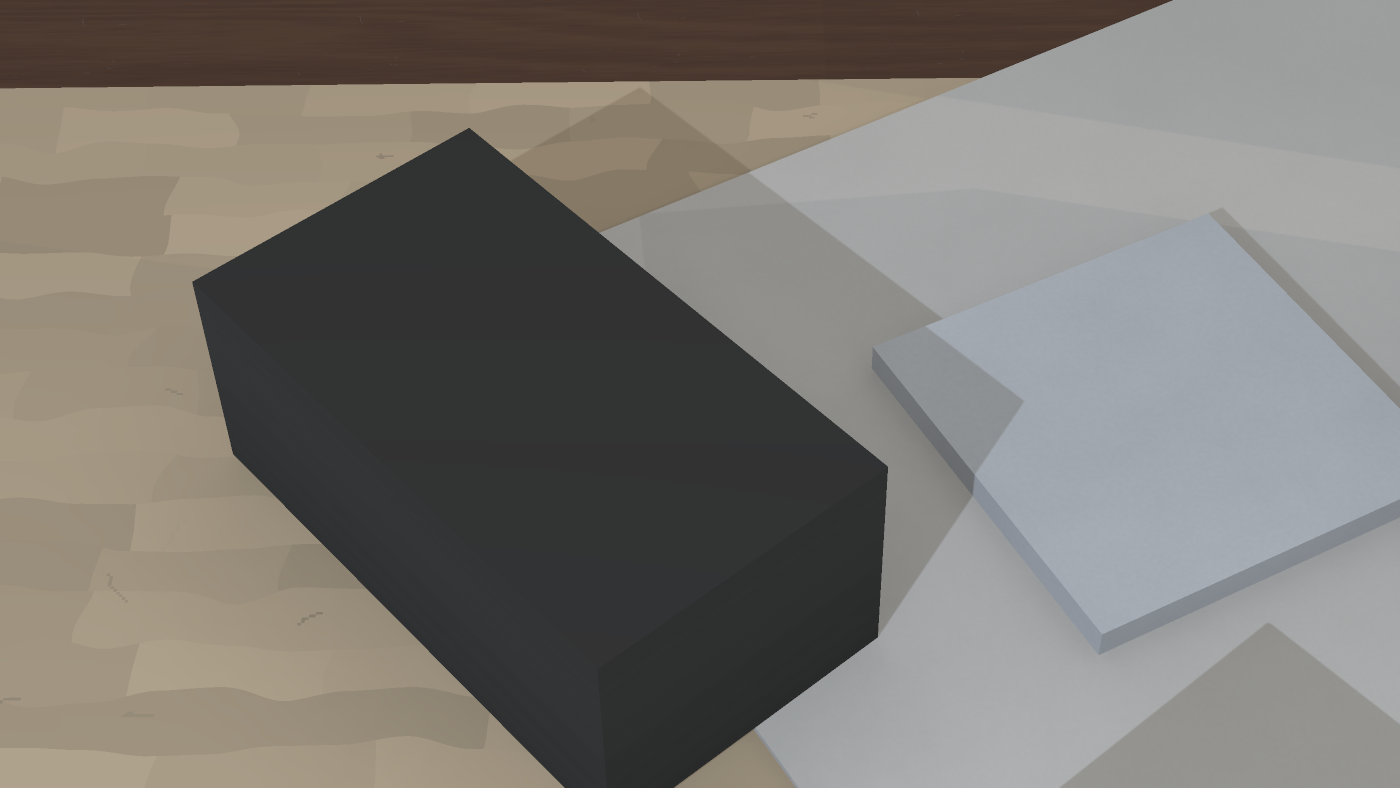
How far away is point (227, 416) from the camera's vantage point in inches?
17.42

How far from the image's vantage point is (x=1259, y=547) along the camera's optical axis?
42.5 centimetres

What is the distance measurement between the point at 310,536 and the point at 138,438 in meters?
0.04

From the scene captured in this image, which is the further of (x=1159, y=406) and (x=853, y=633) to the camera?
(x=1159, y=406)

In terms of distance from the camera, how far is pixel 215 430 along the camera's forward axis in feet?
1.50

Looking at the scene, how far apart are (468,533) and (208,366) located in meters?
0.11

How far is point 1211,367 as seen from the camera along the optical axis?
17.89 inches

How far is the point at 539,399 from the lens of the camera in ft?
1.31

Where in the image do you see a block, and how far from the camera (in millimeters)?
(548, 466), 389 millimeters

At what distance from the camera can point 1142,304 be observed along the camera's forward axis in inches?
18.34

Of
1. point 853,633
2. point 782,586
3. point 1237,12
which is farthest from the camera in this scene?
point 1237,12

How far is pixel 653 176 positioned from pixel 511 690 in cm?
14.3

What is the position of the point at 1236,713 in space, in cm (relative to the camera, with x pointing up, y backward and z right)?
(-5.3, -40.9, 9.0)

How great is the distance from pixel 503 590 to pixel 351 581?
65 mm

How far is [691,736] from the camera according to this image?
394 mm

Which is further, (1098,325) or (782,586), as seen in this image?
(1098,325)

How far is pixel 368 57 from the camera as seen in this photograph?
159.8 cm

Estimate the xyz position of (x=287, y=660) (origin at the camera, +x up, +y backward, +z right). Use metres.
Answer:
(-0.046, -0.421, -0.071)
